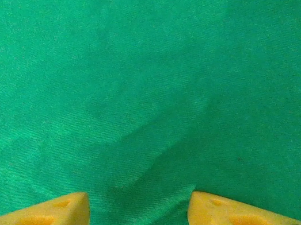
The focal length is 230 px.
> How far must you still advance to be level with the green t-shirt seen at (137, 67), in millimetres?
Around 24 millimetres to go.
